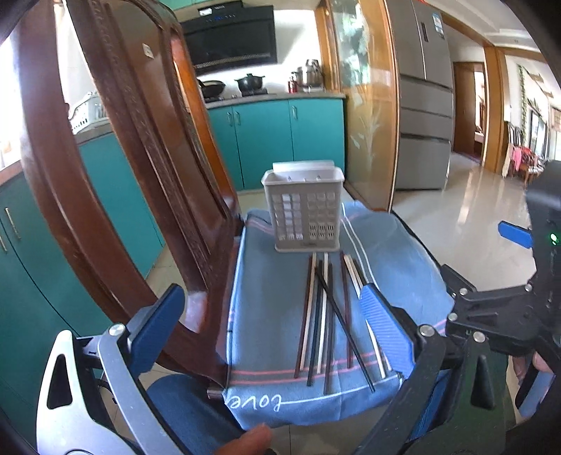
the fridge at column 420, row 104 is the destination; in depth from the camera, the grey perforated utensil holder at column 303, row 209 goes farther
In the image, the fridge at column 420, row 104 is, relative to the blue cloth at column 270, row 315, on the right.
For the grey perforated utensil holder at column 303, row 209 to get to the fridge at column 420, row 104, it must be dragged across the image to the right.
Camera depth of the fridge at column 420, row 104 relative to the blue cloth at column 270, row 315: farther.
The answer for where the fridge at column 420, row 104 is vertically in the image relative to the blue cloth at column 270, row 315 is up.
